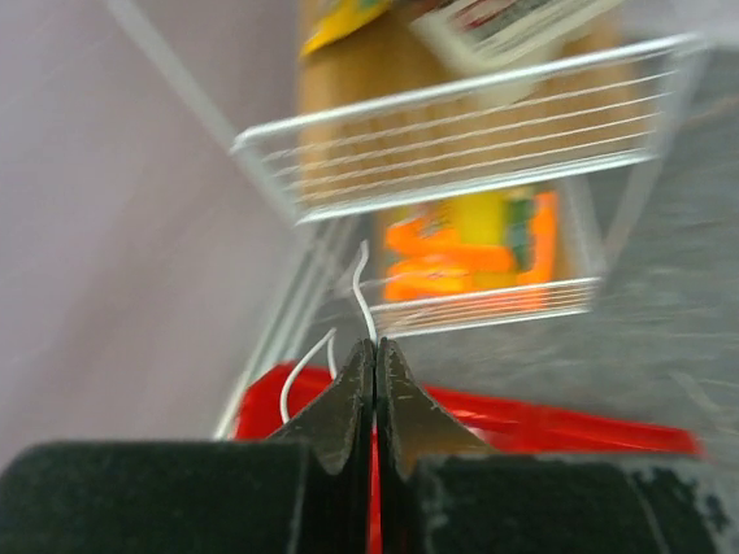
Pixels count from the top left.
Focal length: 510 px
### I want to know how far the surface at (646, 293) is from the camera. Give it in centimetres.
46.2

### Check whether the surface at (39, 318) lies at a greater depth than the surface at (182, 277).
No

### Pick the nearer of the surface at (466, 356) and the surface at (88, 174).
surface at (88, 174)

